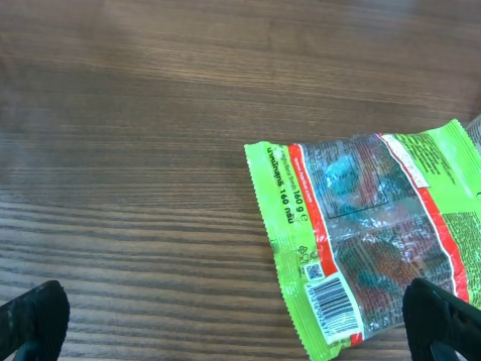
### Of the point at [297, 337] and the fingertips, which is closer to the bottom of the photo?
The point at [297, 337] is nearer the bottom of the photo than the fingertips.

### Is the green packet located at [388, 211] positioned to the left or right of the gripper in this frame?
Right, that's it.

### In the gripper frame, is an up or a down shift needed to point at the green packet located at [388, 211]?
You'd move down.

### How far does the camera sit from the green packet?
I'd estimate 8.3 inches.

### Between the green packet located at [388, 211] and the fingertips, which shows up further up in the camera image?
In the camera image, the green packet located at [388, 211] appears further up.

